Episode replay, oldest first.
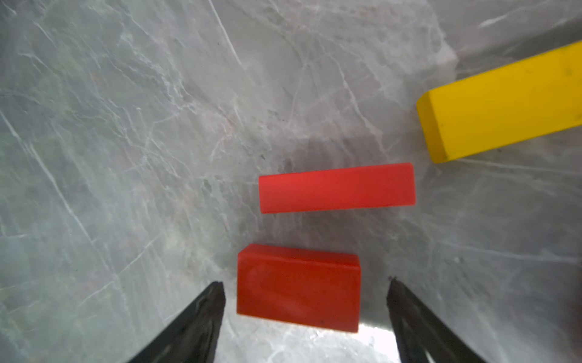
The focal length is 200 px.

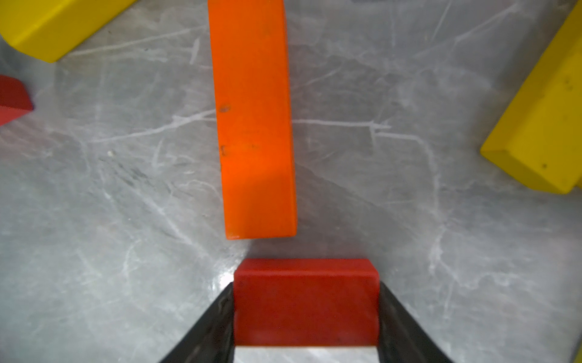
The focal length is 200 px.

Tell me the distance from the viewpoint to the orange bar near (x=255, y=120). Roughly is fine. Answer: Relative to the camera, the orange bar near (x=255, y=120) sits at a depth of 8 centimeters.
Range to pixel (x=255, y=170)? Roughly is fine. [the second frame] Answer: The depth of pixel (x=255, y=170) is 8 centimeters.
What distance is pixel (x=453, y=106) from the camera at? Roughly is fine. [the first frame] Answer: Pixel (x=453, y=106) is at a depth of 9 centimeters.
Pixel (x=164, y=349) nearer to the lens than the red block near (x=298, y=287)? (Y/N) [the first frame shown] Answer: Y
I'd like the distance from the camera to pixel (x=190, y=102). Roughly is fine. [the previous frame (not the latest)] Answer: The camera depth at pixel (x=190, y=102) is 12 centimeters.
